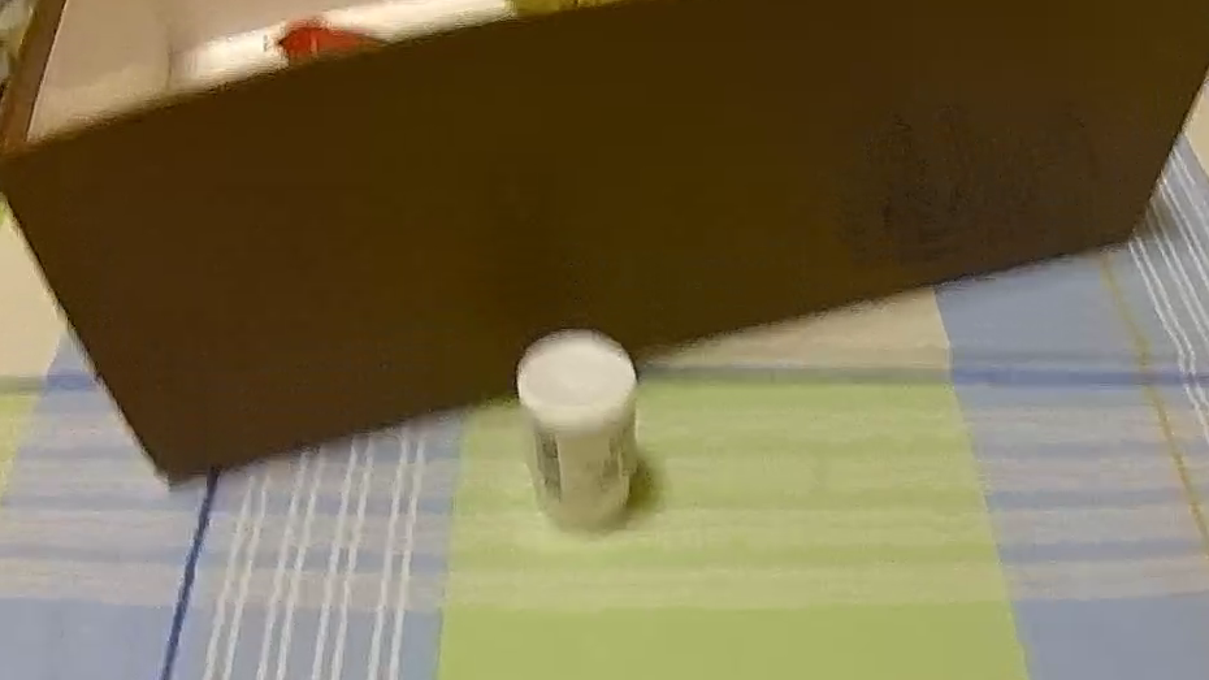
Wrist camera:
(1) I'm wondering whether the bottle is less wide than 1.9 inches. Yes or no?
Solution: Yes
